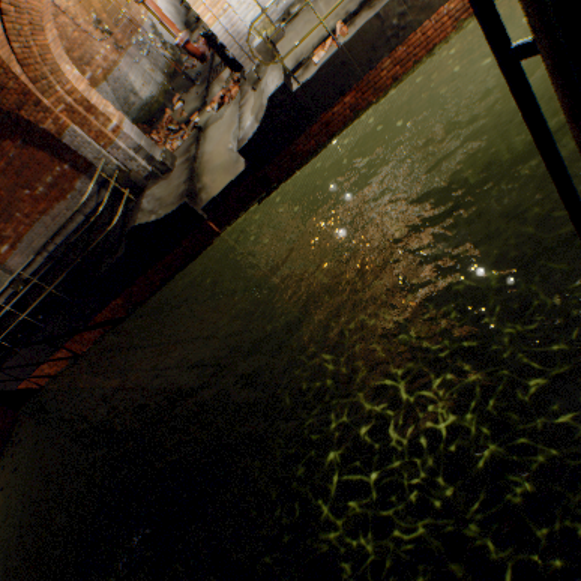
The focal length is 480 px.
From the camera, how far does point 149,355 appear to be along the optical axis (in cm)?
1444

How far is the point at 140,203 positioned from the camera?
1265 cm

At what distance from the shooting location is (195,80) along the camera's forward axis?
62.8ft

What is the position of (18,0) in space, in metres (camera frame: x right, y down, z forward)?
(-5.26, -5.61, 11.18)

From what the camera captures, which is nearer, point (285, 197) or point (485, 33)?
point (485, 33)

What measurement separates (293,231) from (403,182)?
9.54 feet

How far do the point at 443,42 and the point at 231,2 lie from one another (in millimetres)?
4526

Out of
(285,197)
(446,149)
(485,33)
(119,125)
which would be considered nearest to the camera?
(485,33)

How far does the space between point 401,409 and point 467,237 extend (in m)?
4.36

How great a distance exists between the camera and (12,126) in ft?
41.9

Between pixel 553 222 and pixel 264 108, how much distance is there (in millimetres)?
6491

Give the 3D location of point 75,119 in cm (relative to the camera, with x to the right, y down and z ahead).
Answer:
(-488, -385, 1259)

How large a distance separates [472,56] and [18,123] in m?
10.3

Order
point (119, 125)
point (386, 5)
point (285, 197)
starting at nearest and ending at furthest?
1. point (386, 5)
2. point (285, 197)
3. point (119, 125)

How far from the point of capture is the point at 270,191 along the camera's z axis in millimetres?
11428

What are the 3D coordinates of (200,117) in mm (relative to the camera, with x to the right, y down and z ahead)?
(-2584, -5106, 15975)

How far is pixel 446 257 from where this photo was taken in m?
11.4

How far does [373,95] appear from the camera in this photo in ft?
33.7

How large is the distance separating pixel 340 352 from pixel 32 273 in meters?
9.37

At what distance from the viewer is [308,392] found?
41.0 feet

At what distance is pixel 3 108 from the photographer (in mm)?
12127

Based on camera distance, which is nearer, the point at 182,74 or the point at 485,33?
the point at 485,33

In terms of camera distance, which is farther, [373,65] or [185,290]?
[185,290]
